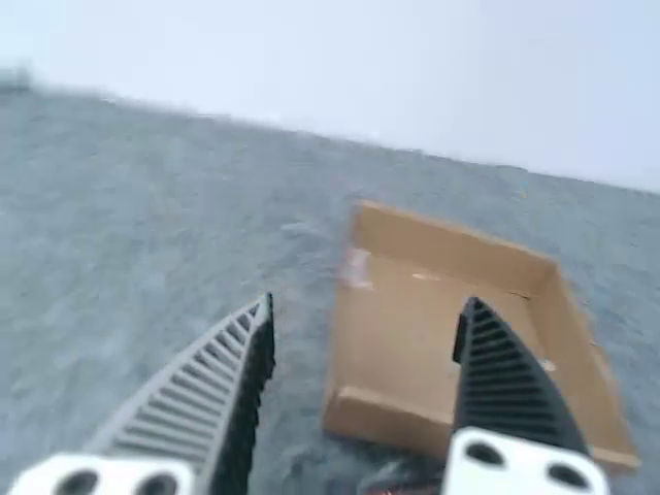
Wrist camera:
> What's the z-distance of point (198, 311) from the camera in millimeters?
281
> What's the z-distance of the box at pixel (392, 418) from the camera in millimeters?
219
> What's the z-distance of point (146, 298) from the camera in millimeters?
282
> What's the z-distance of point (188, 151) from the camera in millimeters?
410
